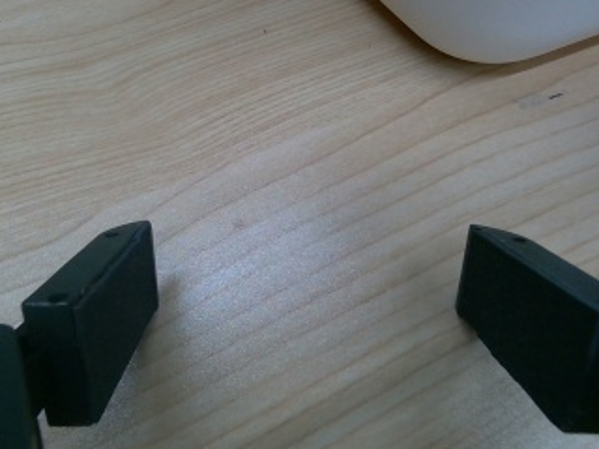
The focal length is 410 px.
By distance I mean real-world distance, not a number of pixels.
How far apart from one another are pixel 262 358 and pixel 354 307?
0.087ft

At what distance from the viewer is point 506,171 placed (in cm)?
13.0

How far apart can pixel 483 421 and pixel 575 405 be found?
3.5 cm

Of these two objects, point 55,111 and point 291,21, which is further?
point 291,21

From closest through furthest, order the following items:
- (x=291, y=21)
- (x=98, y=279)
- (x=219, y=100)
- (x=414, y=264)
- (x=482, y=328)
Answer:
1. (x=98, y=279)
2. (x=482, y=328)
3. (x=414, y=264)
4. (x=219, y=100)
5. (x=291, y=21)

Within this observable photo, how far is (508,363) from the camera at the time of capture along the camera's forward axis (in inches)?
3.14

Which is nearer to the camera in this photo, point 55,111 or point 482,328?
point 482,328

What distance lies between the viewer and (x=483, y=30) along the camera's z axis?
0.132m

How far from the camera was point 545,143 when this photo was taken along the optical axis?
13.6cm

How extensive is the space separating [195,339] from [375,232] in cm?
5.7

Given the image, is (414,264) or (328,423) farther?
(414,264)

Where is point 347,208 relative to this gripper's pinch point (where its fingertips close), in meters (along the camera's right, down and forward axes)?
(0.013, -0.012, 0.006)

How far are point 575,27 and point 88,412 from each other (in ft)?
0.558

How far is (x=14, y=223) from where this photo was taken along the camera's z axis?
0.109 metres

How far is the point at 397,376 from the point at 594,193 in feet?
0.276

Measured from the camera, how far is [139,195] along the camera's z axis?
0.116 metres

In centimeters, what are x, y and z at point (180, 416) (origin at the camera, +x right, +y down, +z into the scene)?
(-2.7, 4.4, 9.1)

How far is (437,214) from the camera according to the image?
4.75 inches

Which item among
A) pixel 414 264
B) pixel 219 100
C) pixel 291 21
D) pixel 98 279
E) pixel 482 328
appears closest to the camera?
pixel 98 279

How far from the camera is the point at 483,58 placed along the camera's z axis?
0.140 meters

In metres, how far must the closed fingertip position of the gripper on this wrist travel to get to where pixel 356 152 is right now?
0.038

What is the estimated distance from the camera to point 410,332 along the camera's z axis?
0.104 metres

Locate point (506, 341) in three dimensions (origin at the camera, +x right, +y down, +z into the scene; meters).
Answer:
(0.039, 0.022, 0.080)

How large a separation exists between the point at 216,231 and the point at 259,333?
1.23 inches

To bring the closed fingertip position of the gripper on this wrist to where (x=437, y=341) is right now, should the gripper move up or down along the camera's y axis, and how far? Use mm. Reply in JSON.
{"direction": "down", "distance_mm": 21}

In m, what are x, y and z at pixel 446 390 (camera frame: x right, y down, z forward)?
(0.034, 0.039, 0.098)

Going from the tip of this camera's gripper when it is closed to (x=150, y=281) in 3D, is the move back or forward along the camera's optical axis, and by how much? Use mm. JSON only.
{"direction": "back", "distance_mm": 28}
